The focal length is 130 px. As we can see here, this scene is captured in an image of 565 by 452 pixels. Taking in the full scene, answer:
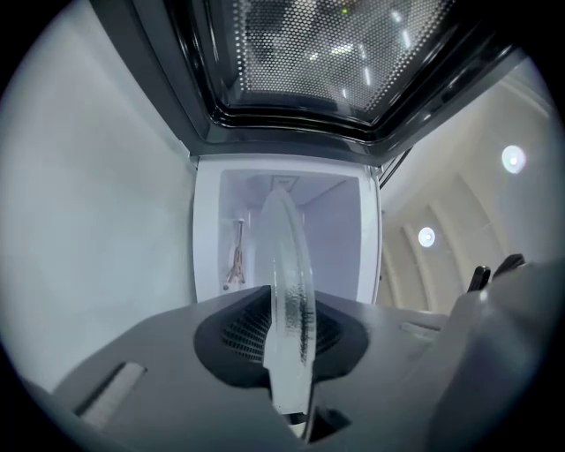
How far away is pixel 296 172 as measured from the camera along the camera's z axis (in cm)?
15.1

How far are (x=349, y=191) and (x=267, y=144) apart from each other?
127mm

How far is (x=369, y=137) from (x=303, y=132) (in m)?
0.07

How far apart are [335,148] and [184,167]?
0.564 feet

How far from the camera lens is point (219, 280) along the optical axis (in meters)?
0.14

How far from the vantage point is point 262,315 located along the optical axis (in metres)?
0.09

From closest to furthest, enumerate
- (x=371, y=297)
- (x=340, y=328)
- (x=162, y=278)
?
(x=340, y=328) → (x=162, y=278) → (x=371, y=297)

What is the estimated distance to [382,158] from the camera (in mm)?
118

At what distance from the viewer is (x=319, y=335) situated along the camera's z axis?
7.3 cm

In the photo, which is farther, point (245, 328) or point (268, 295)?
point (268, 295)

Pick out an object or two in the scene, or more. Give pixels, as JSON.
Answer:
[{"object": "glass turntable plate", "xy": [287, 292]}]

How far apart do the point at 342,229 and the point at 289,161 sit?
129mm

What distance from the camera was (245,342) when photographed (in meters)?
0.07

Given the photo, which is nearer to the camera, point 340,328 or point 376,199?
point 340,328

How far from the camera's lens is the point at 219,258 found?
0.469ft

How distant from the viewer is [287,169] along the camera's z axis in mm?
146

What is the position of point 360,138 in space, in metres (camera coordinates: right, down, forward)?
(0.077, -0.082, 0.101)

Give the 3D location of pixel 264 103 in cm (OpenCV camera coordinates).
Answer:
(-1.2, -9.8, 8.5)
